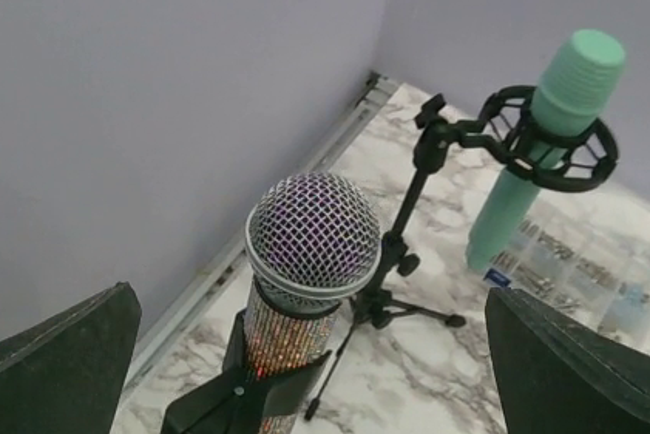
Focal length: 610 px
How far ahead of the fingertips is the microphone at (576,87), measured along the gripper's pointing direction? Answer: 22.4cm
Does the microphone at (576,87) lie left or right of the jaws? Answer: right
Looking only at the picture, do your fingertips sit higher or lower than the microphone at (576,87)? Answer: lower
